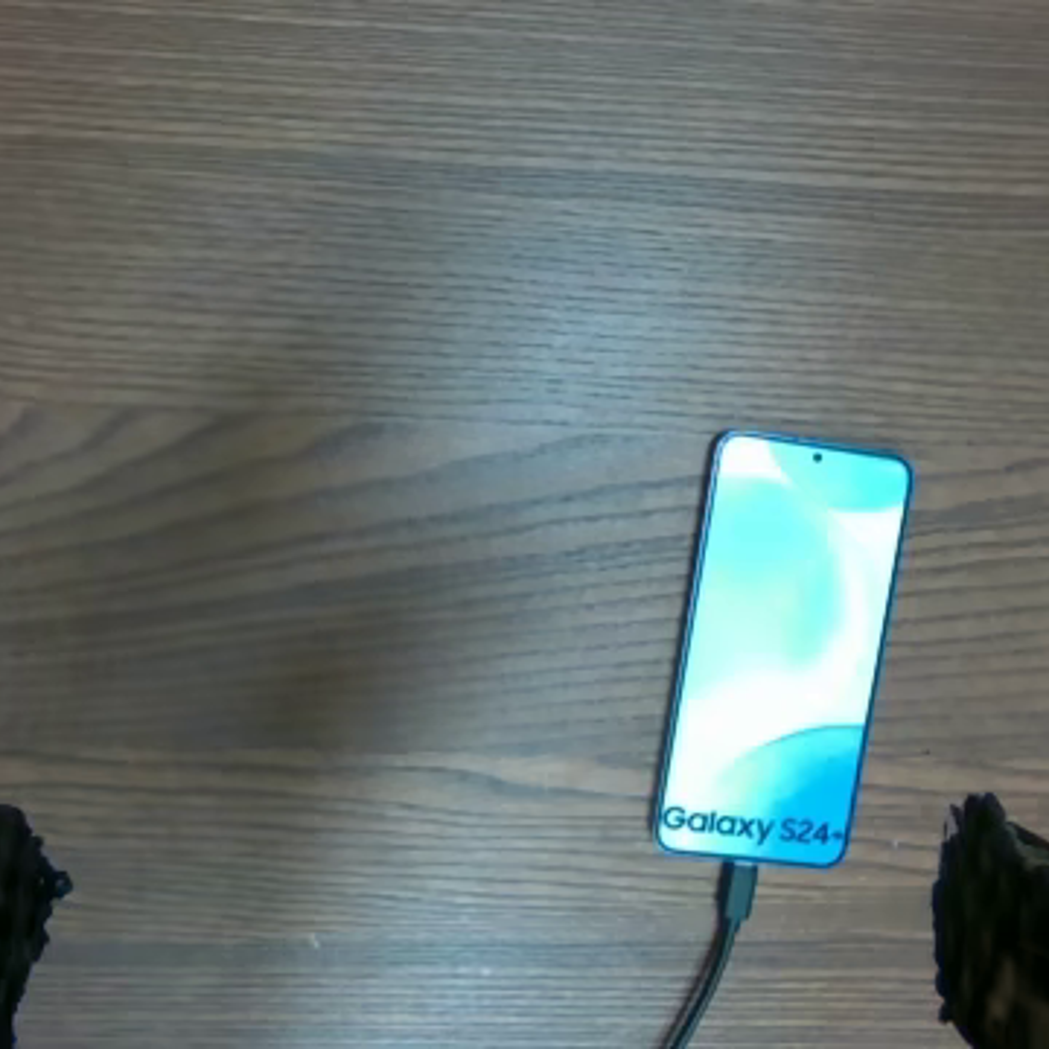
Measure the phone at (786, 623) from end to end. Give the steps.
Real size ~ 15.7 cm
Endpoints: (747, 861), (816, 445)
Apparent size = sqrt((816 - 747)**2 + (861 - 445)**2) = 422 px
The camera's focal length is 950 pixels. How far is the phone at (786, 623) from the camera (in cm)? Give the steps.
Distance from the camera = focal length * real size / apparent size = 950 * 15.7 / 422 = 35.3 cm
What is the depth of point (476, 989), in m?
0.36
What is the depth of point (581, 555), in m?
0.35
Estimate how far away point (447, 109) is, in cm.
32.6
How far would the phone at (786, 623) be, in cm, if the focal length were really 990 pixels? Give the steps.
Distance from the camera = focal length * real size / apparent size = 990 * 15.7 / 422 = 36.8 cm
